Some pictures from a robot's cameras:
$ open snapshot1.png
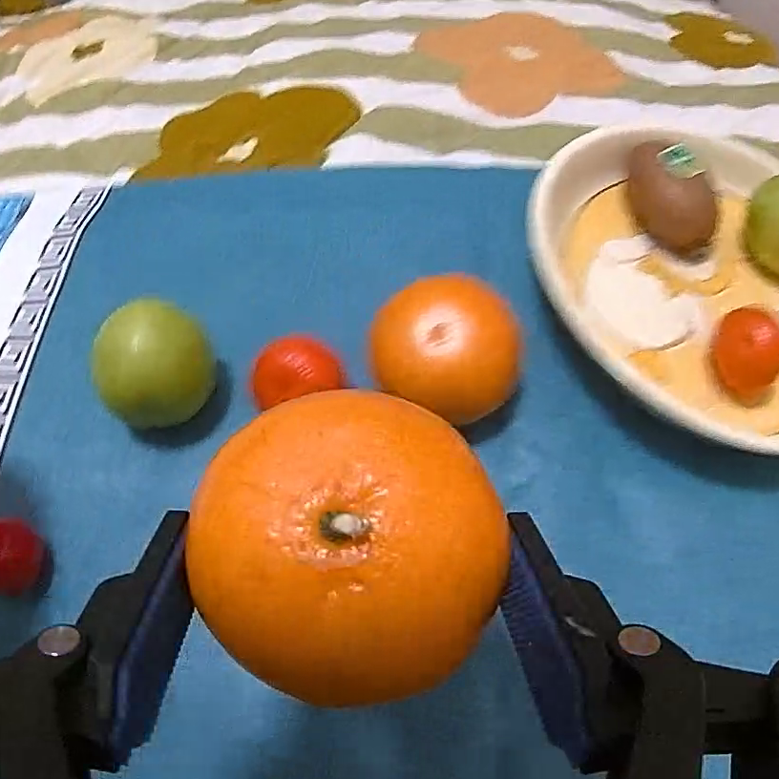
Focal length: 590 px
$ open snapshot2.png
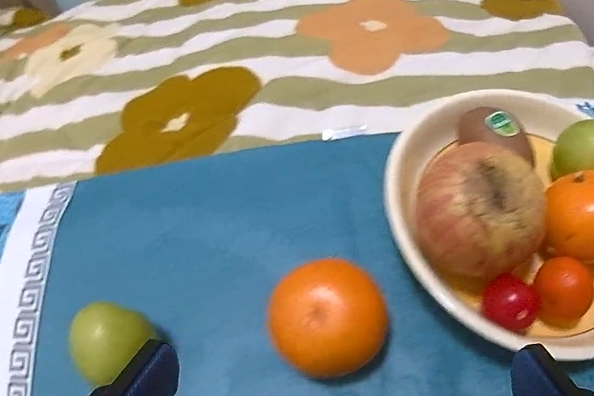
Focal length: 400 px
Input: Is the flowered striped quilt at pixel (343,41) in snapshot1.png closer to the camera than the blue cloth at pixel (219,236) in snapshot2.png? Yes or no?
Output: No
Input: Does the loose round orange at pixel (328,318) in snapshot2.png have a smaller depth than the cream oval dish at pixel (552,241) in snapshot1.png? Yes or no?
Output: Yes
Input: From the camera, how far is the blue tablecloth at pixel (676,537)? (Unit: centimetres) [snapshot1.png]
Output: 19.6 cm
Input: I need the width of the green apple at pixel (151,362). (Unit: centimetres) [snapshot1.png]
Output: 5.4 cm
